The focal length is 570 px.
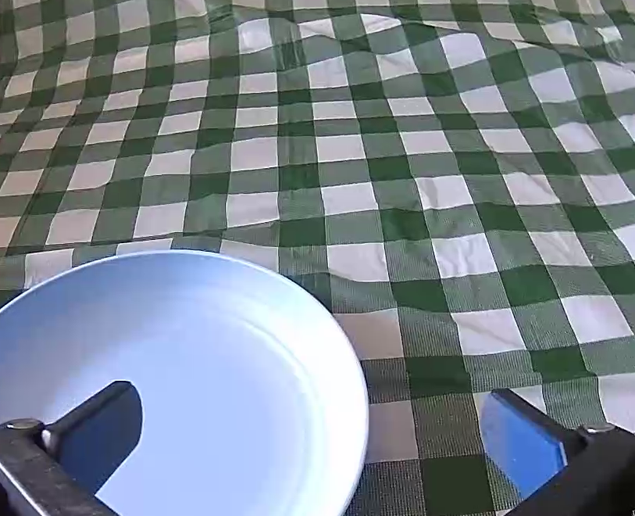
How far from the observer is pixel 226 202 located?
379 millimetres

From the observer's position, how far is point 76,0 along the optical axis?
54.2 cm

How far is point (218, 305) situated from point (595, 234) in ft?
0.765

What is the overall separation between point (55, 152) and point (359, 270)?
0.901 feet

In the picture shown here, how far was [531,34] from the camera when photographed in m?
0.521

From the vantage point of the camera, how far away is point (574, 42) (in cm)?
50.7

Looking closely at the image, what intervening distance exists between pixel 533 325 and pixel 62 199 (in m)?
0.322

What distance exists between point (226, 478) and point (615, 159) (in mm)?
352

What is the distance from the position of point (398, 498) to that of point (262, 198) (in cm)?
22.0

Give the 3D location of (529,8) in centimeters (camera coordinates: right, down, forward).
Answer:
(21.9, -25.6, 53.7)

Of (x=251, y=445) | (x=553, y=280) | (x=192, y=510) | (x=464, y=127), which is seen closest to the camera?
(x=192, y=510)

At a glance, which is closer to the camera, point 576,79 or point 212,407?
point 212,407

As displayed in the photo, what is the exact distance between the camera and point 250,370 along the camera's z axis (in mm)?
269

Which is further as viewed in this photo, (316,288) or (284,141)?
(284,141)

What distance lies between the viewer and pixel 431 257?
333 millimetres

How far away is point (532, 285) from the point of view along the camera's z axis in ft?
1.012

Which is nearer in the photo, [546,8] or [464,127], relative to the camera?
[464,127]

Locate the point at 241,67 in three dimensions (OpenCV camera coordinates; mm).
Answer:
(-69, -174, 517)

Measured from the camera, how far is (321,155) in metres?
0.410

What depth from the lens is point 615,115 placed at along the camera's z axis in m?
0.426

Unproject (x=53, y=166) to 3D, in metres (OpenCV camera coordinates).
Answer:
(-0.207, -0.071, 0.424)

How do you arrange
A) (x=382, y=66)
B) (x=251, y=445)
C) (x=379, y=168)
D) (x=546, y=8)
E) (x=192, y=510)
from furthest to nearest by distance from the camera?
(x=546, y=8) → (x=382, y=66) → (x=379, y=168) → (x=251, y=445) → (x=192, y=510)

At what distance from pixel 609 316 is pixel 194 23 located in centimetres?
45.7
